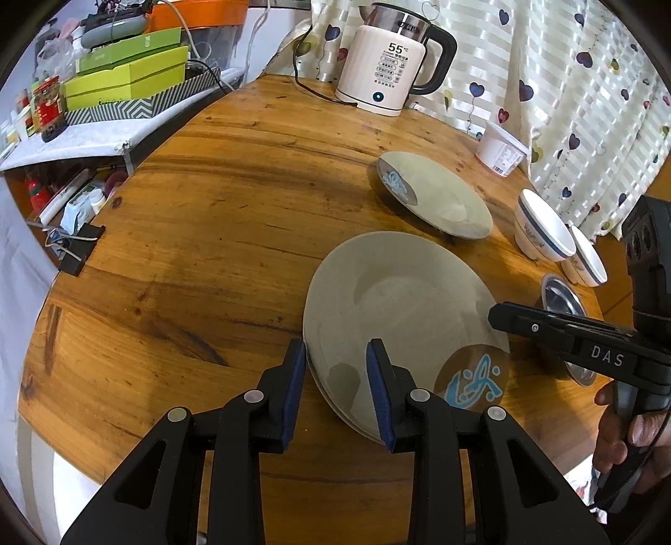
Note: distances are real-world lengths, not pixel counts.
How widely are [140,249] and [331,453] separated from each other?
0.188 meters

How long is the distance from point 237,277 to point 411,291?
11.8 centimetres

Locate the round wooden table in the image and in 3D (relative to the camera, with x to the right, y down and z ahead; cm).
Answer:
(218,218), at (-9.1, -4.9, 18.5)

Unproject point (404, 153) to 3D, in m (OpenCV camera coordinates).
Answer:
(0.090, -0.161, 0.289)

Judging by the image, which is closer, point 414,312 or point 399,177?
point 414,312

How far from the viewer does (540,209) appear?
0.901 ft

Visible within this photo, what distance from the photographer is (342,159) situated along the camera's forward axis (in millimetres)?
274

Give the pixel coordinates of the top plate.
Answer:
(402,310)

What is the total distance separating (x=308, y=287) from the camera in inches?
6.76

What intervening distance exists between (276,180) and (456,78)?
25.26 inches

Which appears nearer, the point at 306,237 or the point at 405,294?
the point at 405,294

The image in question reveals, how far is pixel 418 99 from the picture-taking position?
0.517 m

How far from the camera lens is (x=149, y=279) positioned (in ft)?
0.471

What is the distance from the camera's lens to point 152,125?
264 millimetres

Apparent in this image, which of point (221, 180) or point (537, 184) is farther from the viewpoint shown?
point (537, 184)

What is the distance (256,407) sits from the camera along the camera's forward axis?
7.2cm

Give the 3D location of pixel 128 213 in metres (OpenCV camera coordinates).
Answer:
(-0.178, -0.059, 0.166)

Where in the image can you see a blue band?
(541, 231)

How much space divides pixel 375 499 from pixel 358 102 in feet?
1.836

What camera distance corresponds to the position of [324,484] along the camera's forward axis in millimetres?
107
